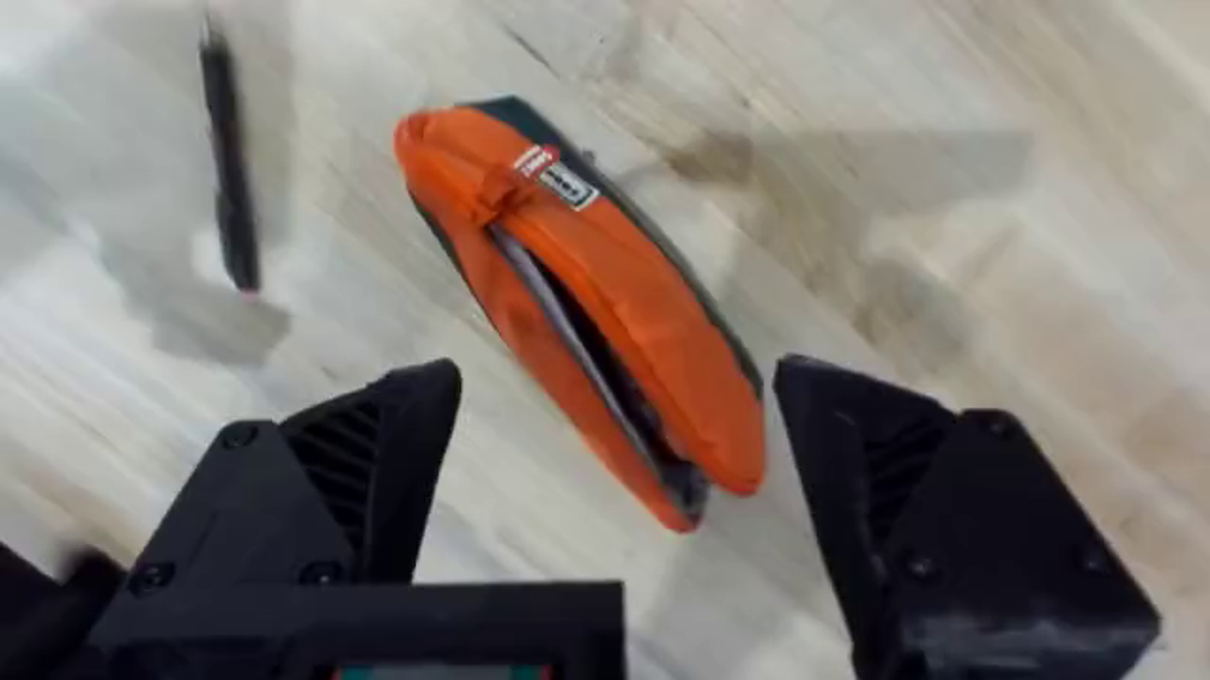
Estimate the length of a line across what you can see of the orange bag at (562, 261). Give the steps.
Actual size ≈ 21.8 cm
Endpoints: (441, 110), (748, 494)
Size in the image = √((748 - 441)² + (494 - 110)²) = 492 px
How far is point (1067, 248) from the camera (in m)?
0.342
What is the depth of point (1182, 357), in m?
0.349
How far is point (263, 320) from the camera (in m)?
0.390
